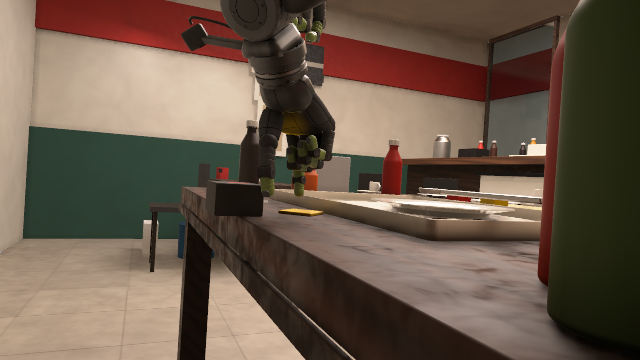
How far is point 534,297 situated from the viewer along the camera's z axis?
0.721ft

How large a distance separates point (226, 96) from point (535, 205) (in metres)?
3.772

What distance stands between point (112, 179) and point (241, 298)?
260.0cm

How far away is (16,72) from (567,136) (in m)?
4.555

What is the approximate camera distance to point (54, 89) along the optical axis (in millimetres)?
4321

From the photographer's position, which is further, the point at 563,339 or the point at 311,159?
the point at 311,159

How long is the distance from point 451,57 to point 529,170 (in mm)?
3568

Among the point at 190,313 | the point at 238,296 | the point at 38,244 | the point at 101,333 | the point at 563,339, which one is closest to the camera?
the point at 563,339

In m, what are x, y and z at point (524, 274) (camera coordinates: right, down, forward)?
(0.134, 0.062, 0.278)

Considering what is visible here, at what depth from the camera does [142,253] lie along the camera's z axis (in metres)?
3.696

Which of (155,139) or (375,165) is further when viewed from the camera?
(375,165)

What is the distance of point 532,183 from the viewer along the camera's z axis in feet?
10.194

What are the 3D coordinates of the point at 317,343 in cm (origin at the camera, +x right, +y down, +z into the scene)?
(-0.2, 10.4, 27.0)

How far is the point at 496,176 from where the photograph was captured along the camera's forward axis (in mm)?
3425

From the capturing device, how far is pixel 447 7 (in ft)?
17.330

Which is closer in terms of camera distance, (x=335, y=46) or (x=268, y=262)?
(x=268, y=262)

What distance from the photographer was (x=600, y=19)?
0.520 feet

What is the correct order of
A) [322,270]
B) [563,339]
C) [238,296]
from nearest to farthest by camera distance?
[563,339]
[322,270]
[238,296]

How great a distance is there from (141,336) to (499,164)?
9.094 ft

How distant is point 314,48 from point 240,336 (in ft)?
13.370

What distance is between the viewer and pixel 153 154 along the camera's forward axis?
466.3cm

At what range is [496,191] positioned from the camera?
11.207ft

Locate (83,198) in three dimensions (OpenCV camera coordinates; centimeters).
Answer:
(-245.4, 19.2, 441.4)
